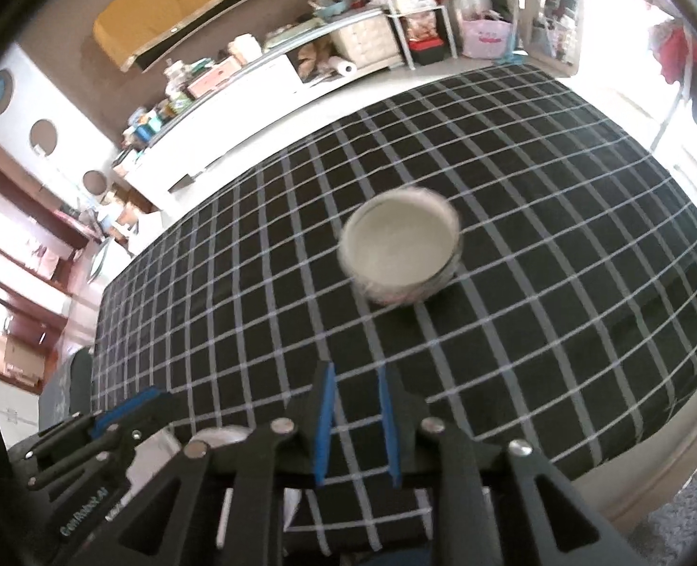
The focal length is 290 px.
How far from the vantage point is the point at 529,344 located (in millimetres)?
201

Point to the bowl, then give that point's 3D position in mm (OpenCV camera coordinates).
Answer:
[401,249], at (44, -28, 238)

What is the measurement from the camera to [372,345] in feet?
0.835

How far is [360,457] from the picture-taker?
8.35 inches

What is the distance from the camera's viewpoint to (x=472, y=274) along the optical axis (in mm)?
247

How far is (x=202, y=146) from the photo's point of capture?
4.320 feet

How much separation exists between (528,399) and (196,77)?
164.5 cm

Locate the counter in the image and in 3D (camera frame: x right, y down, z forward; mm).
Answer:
(568,211), at (230, -78, 233)

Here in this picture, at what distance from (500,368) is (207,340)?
0.328 metres

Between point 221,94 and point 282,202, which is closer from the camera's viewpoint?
point 282,202

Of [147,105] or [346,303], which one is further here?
[147,105]

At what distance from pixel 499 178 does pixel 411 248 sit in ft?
0.517

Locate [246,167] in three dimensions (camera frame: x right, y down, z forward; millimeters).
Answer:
(-500, -569, 1279)

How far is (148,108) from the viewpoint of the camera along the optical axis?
119.7 centimetres

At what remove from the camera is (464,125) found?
0.336 metres

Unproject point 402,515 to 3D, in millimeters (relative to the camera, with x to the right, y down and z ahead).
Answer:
(43, 188, 176)

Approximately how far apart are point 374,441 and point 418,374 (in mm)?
69

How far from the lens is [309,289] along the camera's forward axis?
1.003 ft
